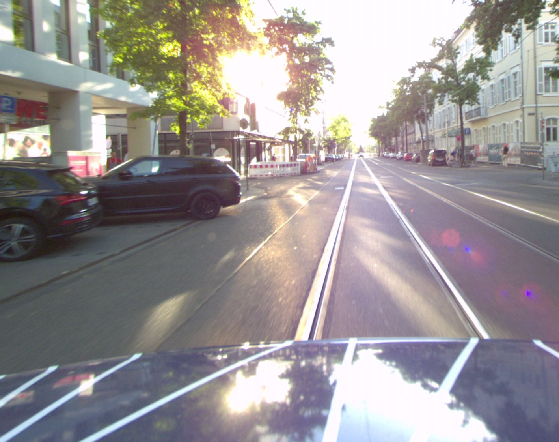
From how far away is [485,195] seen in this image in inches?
457

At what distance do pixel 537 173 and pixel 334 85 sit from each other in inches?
638

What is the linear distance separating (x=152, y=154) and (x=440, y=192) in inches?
485

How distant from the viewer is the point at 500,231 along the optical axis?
22.5ft

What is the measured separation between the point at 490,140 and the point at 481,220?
30315 millimetres

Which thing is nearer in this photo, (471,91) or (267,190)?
(267,190)

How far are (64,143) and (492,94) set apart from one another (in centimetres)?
3445

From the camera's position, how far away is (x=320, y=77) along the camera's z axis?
93.5 feet

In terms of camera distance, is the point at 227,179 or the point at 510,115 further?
the point at 510,115

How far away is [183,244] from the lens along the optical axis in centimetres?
827

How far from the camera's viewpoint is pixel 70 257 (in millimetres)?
7879

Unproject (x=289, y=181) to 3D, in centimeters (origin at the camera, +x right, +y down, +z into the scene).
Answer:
(81, -254, 2317)

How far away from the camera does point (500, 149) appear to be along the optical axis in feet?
93.6

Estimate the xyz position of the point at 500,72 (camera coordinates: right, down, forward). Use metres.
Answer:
(20.33, -13.45, 28.21)

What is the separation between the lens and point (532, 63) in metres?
23.2

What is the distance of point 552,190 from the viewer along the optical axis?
1264cm

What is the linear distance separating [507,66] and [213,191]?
29649 millimetres

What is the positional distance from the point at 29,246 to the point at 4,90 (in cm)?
843

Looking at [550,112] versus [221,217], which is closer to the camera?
[221,217]

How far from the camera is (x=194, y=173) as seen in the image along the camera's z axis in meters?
10.2

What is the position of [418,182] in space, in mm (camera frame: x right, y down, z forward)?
(7570, -2000, 18329)

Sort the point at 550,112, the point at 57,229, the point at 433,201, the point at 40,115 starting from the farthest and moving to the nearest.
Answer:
the point at 550,112
the point at 40,115
the point at 433,201
the point at 57,229

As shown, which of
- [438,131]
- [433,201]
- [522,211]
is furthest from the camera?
[438,131]
